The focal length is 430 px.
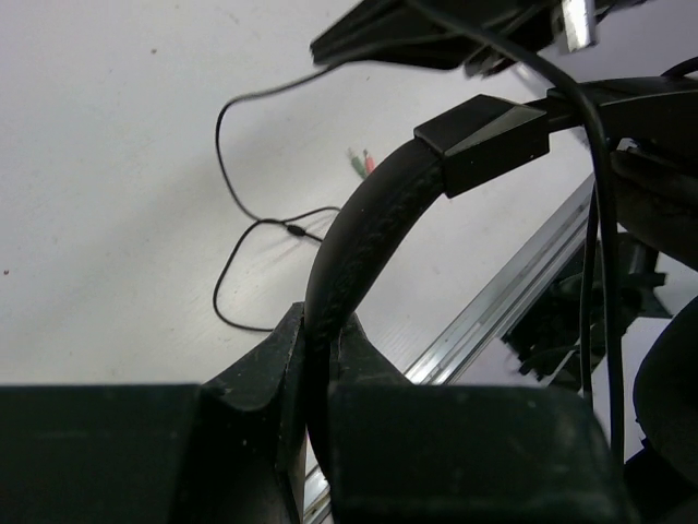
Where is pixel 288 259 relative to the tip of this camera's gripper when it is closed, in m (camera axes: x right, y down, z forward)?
(-0.054, -0.024, 0.334)

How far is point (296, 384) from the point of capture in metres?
0.087

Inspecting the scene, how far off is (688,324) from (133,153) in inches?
19.91

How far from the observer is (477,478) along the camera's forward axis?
3.0 centimetres

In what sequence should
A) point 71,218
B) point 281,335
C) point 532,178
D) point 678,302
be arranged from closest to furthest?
point 281,335 → point 678,302 → point 71,218 → point 532,178

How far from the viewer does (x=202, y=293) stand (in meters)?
0.455

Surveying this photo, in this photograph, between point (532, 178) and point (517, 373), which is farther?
point (532, 178)

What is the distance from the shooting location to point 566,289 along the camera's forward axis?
503 mm

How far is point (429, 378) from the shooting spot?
48.2 centimetres

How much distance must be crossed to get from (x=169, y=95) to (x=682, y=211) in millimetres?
528

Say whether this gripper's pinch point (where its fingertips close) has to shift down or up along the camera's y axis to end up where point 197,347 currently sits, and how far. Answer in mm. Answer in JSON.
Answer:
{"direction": "down", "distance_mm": 67}

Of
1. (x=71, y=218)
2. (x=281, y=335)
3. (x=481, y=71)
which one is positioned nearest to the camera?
(x=281, y=335)

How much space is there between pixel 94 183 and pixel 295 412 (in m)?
0.470

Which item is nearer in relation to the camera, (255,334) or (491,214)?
(255,334)

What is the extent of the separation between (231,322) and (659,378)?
0.381 meters

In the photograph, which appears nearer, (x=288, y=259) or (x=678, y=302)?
(x=678, y=302)

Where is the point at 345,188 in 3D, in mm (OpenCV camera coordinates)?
(5, -94, 521)

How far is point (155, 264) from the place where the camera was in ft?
1.483

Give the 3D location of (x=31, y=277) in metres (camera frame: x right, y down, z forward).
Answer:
(-0.310, 0.012, 0.423)

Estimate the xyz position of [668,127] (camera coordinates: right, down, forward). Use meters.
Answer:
(0.078, -0.033, 0.100)

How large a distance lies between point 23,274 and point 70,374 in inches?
4.42

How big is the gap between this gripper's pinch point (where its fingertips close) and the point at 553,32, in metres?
0.140

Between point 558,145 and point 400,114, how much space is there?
23.9cm

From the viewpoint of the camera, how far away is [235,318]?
0.455 metres

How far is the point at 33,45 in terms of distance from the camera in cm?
48.4

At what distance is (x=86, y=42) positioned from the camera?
499 mm

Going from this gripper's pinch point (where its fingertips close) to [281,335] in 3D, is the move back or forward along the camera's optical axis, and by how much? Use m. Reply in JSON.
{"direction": "back", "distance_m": 0.038}
